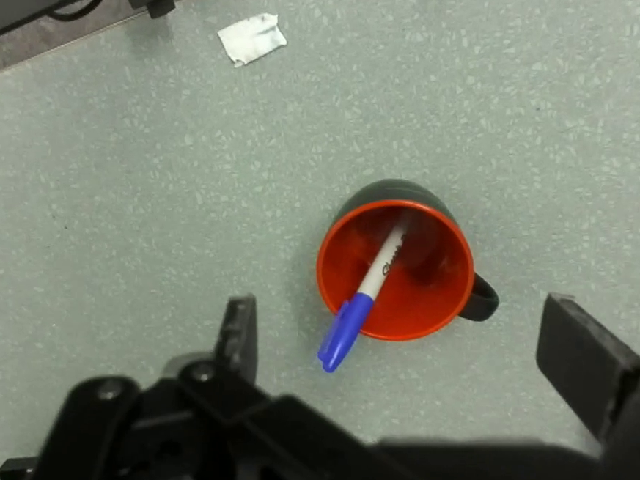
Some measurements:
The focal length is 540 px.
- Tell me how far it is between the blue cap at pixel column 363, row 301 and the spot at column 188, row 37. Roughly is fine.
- 21 centimetres
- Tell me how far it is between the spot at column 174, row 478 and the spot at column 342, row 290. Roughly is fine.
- 24 centimetres
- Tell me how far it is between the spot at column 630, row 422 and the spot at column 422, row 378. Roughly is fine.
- 35 centimetres
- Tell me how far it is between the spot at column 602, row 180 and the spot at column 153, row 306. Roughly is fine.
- 35 centimetres
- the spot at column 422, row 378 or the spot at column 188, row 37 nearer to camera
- the spot at column 188, row 37
